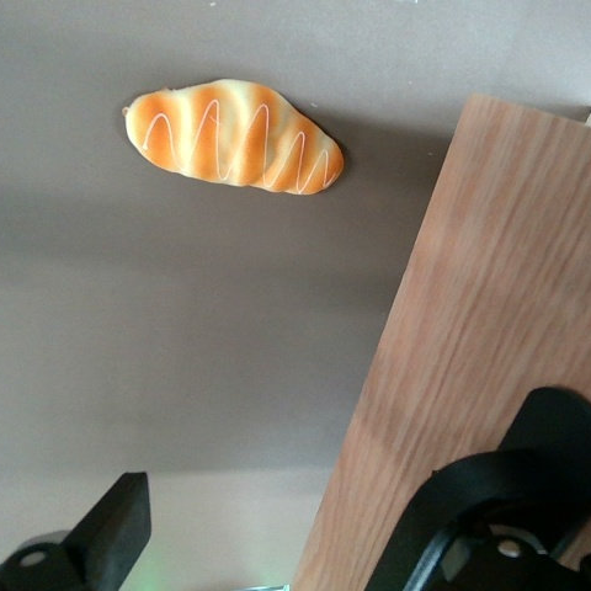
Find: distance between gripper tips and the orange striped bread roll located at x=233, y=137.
190 mm.

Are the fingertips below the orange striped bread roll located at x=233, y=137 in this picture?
Yes.

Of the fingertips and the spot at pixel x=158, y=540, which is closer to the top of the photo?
The fingertips.

